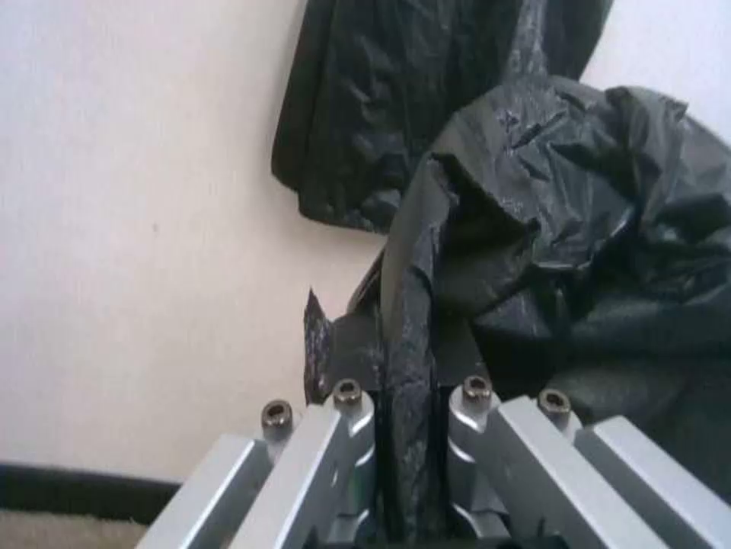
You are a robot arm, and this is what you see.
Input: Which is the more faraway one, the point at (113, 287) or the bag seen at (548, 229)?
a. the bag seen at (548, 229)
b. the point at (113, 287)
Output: b
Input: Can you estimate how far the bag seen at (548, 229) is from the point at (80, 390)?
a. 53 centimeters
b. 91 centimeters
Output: a
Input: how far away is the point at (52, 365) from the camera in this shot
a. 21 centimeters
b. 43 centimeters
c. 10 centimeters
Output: b
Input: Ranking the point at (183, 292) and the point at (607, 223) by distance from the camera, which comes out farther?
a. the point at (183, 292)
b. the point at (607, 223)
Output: a
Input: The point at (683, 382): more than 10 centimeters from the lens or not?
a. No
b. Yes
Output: b
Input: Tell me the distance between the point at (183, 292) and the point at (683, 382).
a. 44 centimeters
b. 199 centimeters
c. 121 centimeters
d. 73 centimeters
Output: a
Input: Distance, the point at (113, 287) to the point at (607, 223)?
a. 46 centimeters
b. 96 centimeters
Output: a
